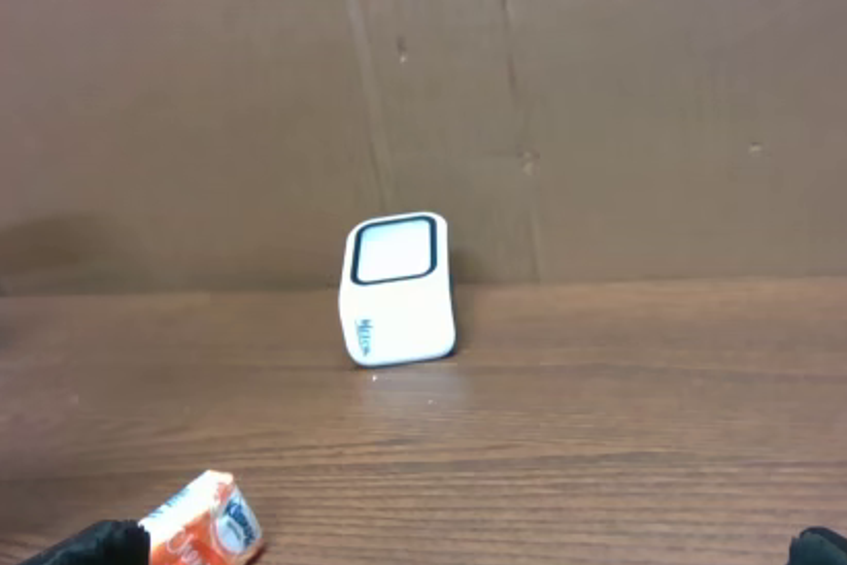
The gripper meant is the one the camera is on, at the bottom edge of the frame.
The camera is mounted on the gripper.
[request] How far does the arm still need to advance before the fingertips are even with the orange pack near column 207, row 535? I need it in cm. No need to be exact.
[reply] 19 centimeters
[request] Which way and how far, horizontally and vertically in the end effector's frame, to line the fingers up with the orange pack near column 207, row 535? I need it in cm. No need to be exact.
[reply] 13 centimeters left, 17 centimeters down
